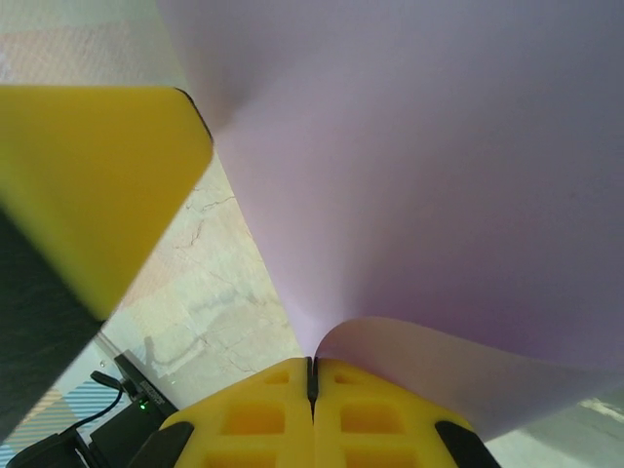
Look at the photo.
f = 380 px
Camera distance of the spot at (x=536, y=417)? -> 7.4 cm
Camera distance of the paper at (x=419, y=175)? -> 6.9 cm
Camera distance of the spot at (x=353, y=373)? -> 8.1 cm
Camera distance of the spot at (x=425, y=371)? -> 8.4 cm
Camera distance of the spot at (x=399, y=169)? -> 7.1 cm
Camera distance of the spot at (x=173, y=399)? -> 35.3 cm
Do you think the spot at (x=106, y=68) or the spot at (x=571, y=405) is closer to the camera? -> the spot at (x=571, y=405)
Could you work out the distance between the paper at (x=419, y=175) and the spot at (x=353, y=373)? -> 4.3 cm
